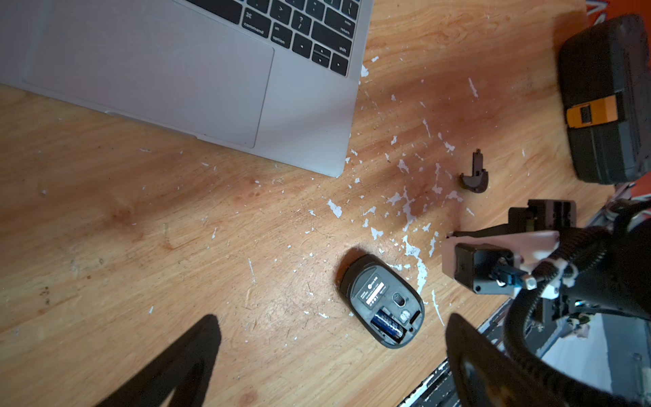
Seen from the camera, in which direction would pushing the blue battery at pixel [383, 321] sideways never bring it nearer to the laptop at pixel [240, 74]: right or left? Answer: right
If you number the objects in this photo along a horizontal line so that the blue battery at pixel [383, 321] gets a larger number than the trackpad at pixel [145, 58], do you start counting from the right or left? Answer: left
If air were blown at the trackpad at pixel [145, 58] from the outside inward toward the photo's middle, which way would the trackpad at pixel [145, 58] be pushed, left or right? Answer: right
